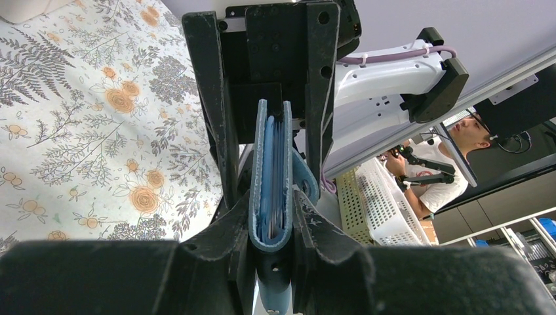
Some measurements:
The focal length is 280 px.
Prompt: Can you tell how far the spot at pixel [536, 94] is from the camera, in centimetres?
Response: Its depth is about 79.1 centimetres.

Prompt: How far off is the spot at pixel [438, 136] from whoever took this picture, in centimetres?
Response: That's 101.6 centimetres.

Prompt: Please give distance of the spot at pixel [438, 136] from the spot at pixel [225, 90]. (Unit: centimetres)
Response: That's roughly 103.7 centimetres.

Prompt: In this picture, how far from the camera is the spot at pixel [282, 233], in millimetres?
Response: Depth: 93 millimetres.

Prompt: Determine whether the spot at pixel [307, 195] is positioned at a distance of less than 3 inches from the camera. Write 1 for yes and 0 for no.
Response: 0

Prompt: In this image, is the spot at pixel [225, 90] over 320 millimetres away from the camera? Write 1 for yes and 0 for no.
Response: 0

